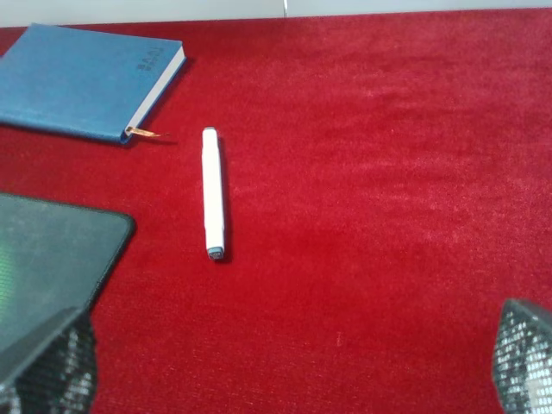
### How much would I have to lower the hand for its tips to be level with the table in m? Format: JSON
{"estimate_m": 0.250}

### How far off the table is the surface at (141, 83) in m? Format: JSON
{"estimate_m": 0.018}

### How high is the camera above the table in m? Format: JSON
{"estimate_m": 0.362}

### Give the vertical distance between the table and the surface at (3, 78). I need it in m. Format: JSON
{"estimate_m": 0.018}

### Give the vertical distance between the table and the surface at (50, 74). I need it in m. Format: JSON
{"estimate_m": 0.018}

